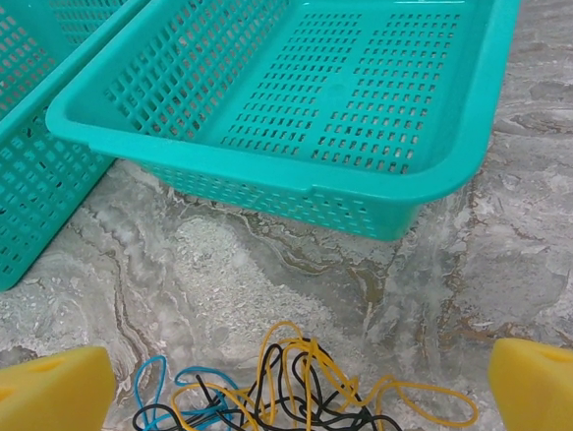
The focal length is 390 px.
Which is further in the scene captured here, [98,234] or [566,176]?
[98,234]

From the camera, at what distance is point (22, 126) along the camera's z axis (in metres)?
0.26

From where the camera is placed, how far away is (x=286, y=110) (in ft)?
1.15

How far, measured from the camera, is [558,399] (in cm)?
7.0

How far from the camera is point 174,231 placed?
306 millimetres

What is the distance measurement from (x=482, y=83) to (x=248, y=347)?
0.633 ft

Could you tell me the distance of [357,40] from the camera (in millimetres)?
382

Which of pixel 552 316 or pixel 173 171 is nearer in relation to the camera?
pixel 552 316

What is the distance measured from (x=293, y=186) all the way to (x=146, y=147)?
8.9 centimetres

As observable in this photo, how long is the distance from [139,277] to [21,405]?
233mm

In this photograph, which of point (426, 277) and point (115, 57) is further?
point (115, 57)

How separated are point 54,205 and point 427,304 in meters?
0.30

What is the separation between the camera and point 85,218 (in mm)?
340

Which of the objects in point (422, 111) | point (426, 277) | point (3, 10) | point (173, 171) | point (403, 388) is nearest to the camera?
point (403, 388)

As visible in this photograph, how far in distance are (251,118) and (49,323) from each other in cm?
23.2

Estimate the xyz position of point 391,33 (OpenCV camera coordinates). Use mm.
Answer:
(104, -180, 376)

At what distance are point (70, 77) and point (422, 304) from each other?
11.36 inches

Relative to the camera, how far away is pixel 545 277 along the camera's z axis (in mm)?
216

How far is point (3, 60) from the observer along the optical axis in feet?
1.48

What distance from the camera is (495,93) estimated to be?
0.16 metres

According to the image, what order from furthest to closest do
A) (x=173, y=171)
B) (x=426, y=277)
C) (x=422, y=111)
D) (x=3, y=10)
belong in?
1. (x=3, y=10)
2. (x=422, y=111)
3. (x=173, y=171)
4. (x=426, y=277)

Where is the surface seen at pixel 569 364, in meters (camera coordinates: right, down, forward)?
(0.056, 0.030, 0.074)

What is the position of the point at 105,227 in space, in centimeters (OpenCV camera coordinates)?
(-15.3, 1.0, 32.8)
